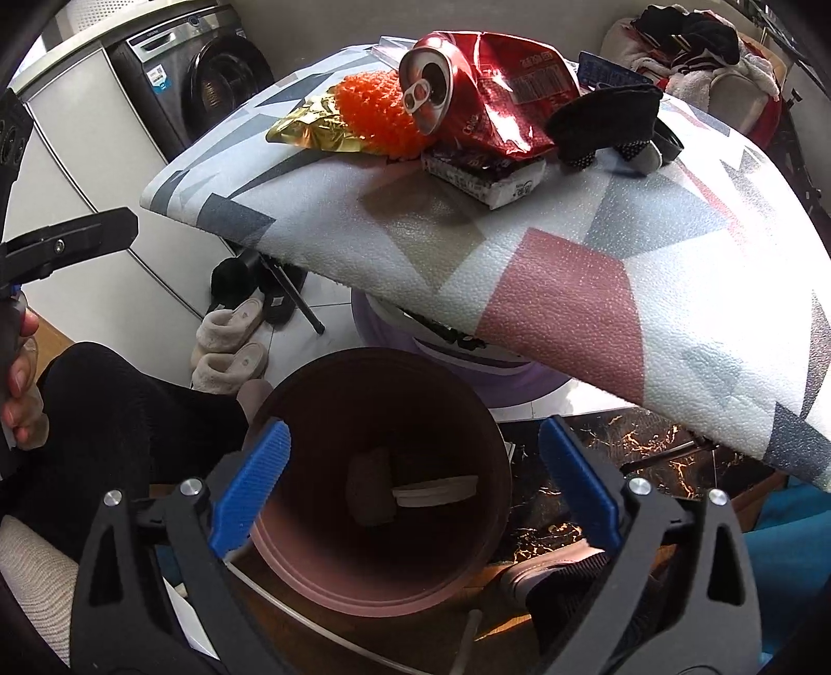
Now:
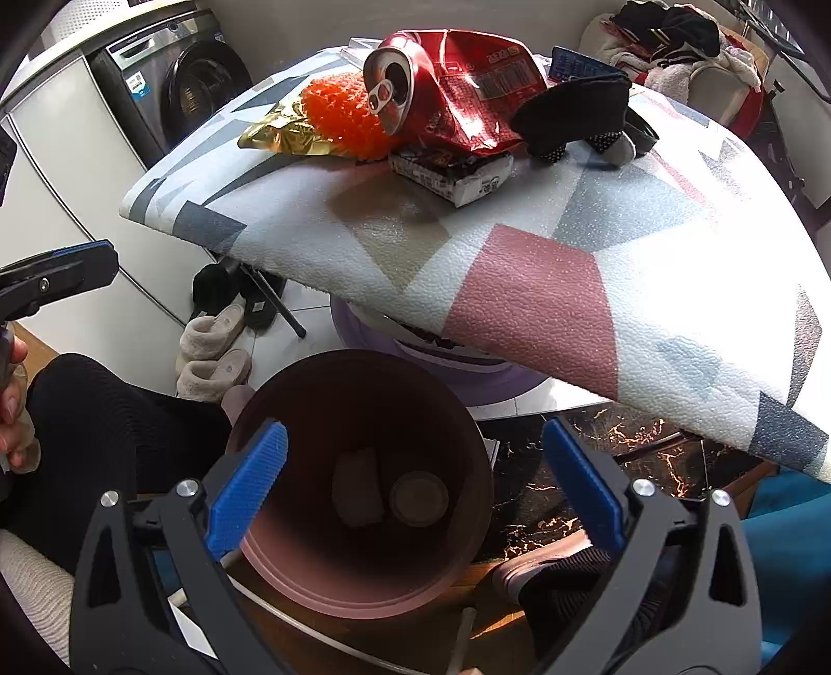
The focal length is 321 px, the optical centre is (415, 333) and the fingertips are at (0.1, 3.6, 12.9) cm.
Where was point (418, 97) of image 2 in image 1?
[456, 98]
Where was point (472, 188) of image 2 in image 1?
[507, 191]
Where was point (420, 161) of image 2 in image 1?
[454, 162]
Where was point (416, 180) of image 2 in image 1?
[449, 181]
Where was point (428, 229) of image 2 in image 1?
[462, 230]
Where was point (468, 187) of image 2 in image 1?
[502, 190]
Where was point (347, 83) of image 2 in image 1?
[381, 81]
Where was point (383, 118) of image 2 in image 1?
[418, 117]
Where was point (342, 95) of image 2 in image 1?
[376, 93]
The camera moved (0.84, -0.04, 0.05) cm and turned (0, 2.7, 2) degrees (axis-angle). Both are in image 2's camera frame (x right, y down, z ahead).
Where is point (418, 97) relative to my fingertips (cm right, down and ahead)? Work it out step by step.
Match in image 1: (456, 98)
Lens distortion: too large to triangulate
Estimated depth ≈ 12.2 cm
Right of the camera ≈ 0.1 cm
Down from the camera ≈ -11.2 cm
Offset = (right, down, depth) − fingertips = (0.1, -11.2, 12.2) − (0.1, 3.6, 12.9) = (0.0, -14.8, -0.7) cm
Between the fingers? no
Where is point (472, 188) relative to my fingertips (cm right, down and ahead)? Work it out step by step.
Match in image 1: (507, 191)
Lens distortion: too large to triangulate
Estimated depth ≈ 15.4 cm
Right of the camera ≈ 3.0 cm
Down from the camera ≈ -7.6 cm
Offset = (right, down, depth) − fingertips = (3.0, -7.6, 15.4) − (0.1, 3.6, 12.9) = (2.9, -11.2, 2.5) cm
Between the fingers? no
